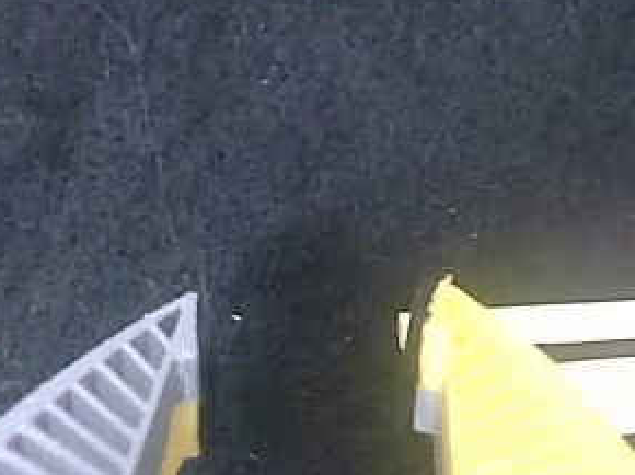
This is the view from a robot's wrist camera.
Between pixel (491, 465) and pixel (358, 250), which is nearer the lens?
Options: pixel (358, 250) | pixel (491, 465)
pixel (491, 465)
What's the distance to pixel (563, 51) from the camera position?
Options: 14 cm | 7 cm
14 cm
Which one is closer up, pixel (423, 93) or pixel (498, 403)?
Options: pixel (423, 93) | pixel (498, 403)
pixel (498, 403)
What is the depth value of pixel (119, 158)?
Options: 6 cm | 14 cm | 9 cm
14 cm
